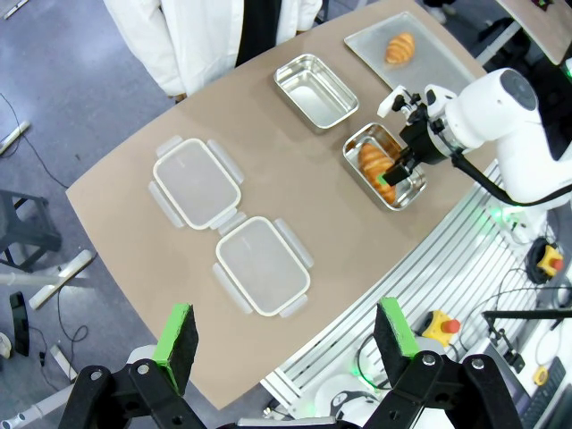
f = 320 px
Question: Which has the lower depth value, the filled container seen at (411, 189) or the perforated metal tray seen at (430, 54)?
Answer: The filled container

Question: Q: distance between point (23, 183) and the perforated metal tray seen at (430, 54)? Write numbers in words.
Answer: Two hundred nine centimetres

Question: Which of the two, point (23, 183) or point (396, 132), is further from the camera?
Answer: Point (23, 183)

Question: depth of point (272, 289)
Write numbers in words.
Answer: Sixty-four centimetres

